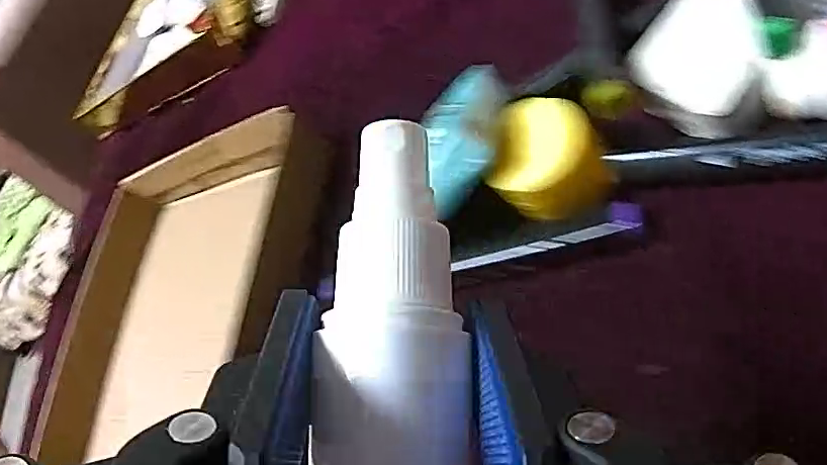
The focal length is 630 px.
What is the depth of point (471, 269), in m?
0.236
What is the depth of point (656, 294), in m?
0.186
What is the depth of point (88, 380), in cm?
38.4
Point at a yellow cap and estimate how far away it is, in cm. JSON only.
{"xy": [549, 169], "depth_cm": 20.4}
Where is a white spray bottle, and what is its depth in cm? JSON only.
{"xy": [392, 387], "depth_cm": 9.3}
